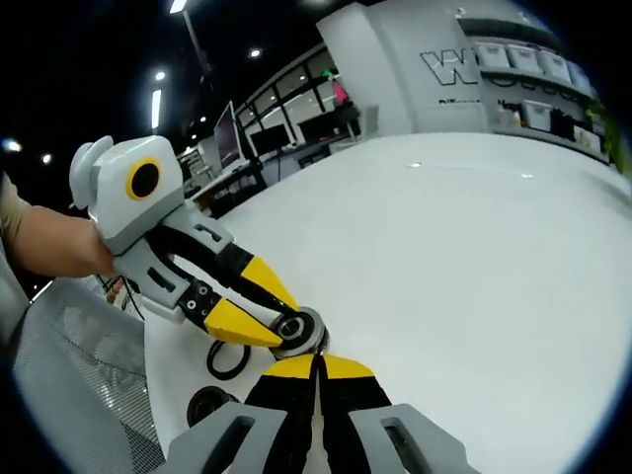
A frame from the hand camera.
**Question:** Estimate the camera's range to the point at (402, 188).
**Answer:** 0.316 meters

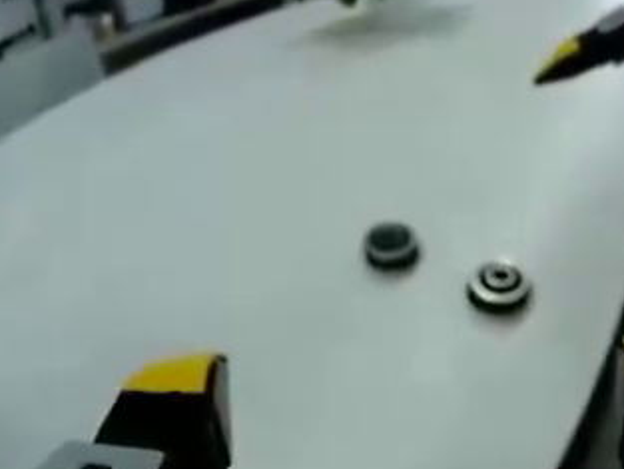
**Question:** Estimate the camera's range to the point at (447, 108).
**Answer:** 0.501 meters

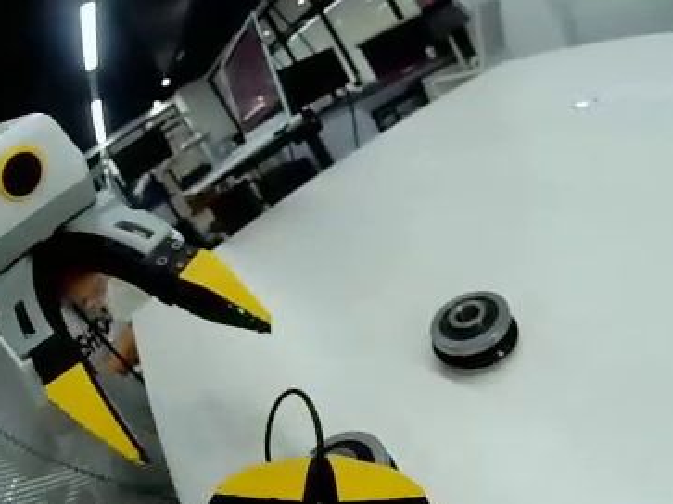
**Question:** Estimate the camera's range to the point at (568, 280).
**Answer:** 0.192 meters

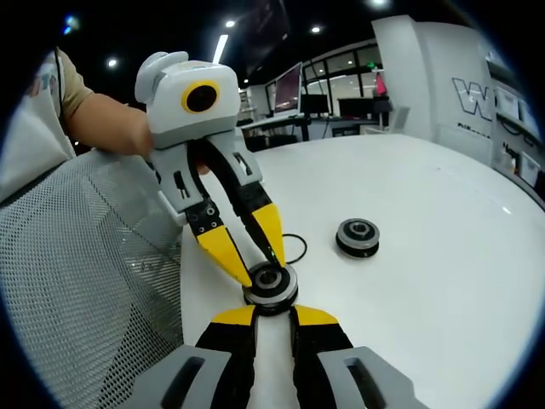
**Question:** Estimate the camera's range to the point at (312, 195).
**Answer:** 0.269 meters

